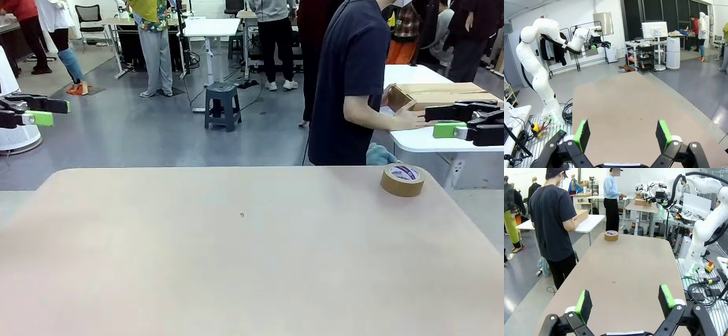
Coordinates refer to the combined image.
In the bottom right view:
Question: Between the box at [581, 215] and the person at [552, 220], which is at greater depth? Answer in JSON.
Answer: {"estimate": "box"}

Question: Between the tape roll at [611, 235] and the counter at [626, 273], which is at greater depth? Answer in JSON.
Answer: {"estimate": "tape roll"}

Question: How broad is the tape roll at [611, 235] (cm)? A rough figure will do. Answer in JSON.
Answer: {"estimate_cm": 11}

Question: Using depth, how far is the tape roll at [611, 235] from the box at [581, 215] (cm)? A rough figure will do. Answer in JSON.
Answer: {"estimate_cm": 60}

